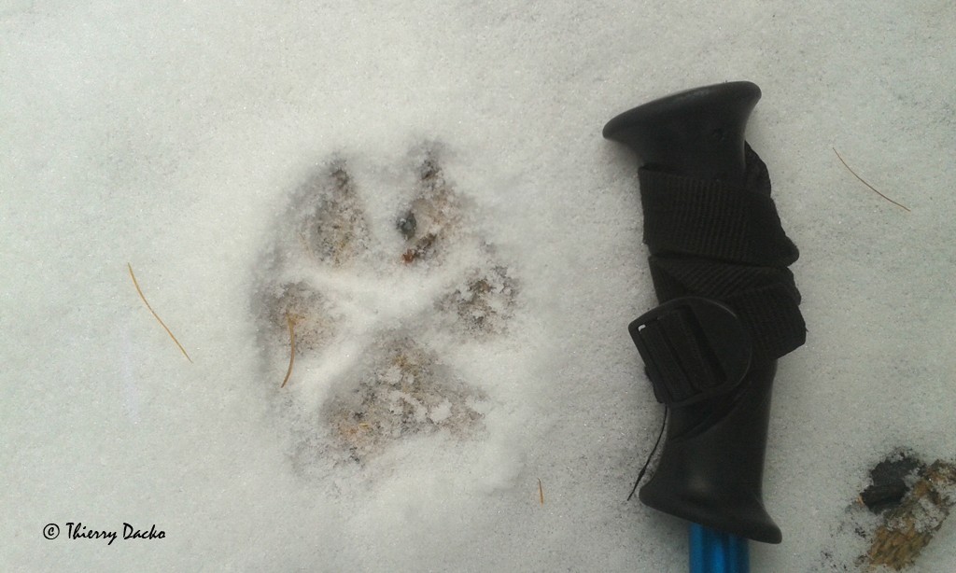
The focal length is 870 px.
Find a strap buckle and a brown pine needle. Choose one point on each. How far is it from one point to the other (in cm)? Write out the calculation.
Strap buckle: pixel (692, 349), depth ≈ 23.8 cm
Brown pine needle: pixel (155, 314), depth ≈ 26.2 cm
Difference in the image plane ≈ 15.6 cm
Depth difference = 26.2 − 23.8 = 2.4 cm
Straight-line distance = √(difference in the image plane² + depth difference²) = √(15.6² + 2.4²) = 15.8 cm
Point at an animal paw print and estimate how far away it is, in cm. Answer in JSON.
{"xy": [380, 308], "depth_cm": 26.2}
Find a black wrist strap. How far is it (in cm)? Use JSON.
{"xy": [720, 275], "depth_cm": 24.2}
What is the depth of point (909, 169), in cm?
26.1
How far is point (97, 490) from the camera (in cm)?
26.2
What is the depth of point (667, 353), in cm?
24.0
